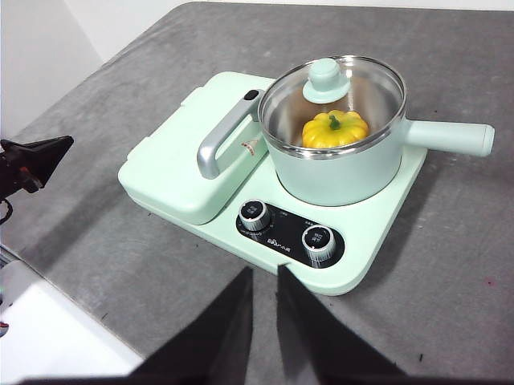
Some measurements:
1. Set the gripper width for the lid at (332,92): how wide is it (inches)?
About 4.0 inches.
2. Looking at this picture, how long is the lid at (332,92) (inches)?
I'd put the lid at (332,92) at 6.0 inches.
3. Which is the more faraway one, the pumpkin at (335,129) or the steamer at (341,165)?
The farther one is the pumpkin.
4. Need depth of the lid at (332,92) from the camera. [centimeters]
Its depth is about 36.8 centimeters.
